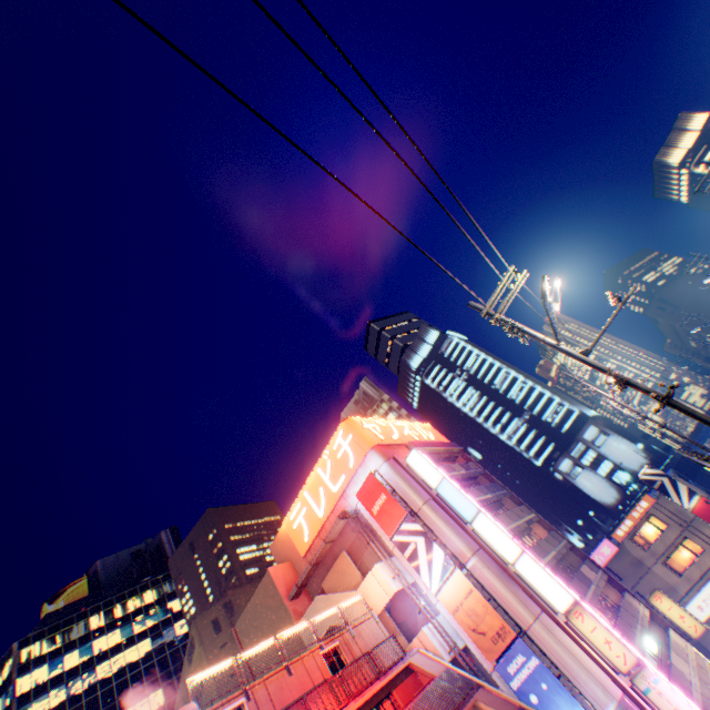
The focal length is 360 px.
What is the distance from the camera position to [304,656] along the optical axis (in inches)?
721

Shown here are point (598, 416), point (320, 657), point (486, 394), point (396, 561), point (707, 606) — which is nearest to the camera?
point (320, 657)

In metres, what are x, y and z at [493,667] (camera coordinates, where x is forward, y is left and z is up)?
(20.83, -8.10, -18.32)

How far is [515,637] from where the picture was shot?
21.1 meters

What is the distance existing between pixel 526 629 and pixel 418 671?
22.2 ft

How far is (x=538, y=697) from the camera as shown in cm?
1916

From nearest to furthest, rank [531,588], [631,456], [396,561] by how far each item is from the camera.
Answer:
[531,588] → [396,561] → [631,456]

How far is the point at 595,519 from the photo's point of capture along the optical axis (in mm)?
61906

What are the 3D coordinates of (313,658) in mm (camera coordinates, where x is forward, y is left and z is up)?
(18422, 2159, -15745)

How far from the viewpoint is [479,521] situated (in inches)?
994

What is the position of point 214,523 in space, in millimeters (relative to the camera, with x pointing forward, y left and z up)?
(62094, 24546, -29398)

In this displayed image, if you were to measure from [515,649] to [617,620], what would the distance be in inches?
388

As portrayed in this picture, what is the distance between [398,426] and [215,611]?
42222 mm

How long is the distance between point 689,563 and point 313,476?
123 feet

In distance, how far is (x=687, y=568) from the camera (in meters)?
34.5

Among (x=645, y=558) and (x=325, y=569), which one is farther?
(x=645, y=558)

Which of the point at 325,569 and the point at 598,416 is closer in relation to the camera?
the point at 325,569

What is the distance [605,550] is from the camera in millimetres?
38531

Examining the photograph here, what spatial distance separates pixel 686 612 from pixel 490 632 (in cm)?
1845

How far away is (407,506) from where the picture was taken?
27.2 m

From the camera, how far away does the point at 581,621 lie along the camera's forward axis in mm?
20625

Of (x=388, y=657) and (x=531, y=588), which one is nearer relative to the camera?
(x=388, y=657)

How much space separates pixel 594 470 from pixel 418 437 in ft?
150
